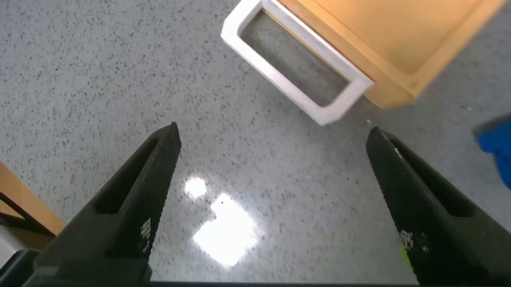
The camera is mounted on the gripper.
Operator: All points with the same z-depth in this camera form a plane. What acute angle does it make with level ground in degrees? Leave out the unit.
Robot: 6
